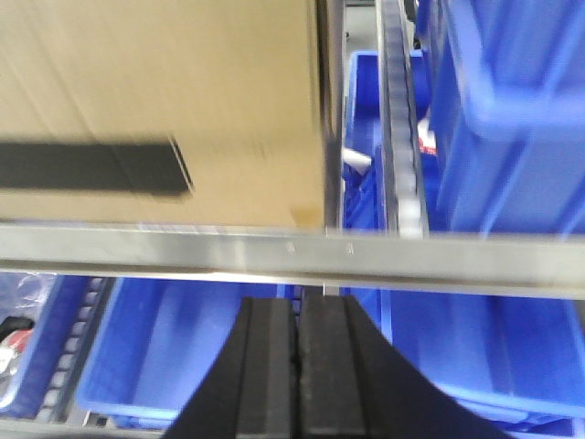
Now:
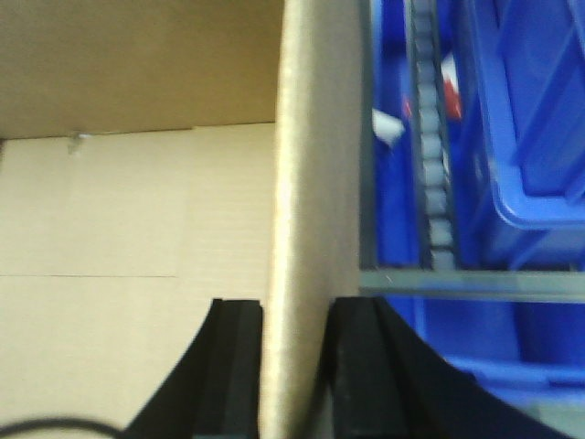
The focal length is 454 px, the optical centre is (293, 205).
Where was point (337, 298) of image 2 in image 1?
on the gripper
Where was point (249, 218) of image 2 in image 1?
[202, 95]
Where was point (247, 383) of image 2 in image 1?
on the gripper
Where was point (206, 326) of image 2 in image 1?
on the gripper
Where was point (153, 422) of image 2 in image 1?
on the gripper
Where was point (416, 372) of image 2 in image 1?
on the gripper
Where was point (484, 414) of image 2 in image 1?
on the gripper
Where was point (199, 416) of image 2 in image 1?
on the gripper
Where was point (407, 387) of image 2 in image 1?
on the gripper
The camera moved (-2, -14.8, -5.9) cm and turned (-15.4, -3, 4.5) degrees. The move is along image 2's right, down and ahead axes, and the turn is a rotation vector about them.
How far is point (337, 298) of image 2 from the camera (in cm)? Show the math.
Same point in image 1: it moves with the camera, so can't triangulate
Estimated depth ≈ 11.3 cm
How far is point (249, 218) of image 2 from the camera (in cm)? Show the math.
Same point in image 1: (202, 95)
Lens distortion: small
With the camera's turn undone = (202, 95) rotated by (15.4, 3, -4.5) degrees = (204, -37)
Shift in y = -37 - 218 = -255 px
Pixels from centre = -37 - 205 = -242 px
Depth = (focal length × move down - pixels from centre × move ahead) / shift = (454 × (-14.8) - (-242) × (-5.9)) / (-255) = (-6719.2 - 1427.8) / (-255) = -8147 / (-255) = 31.9 cm
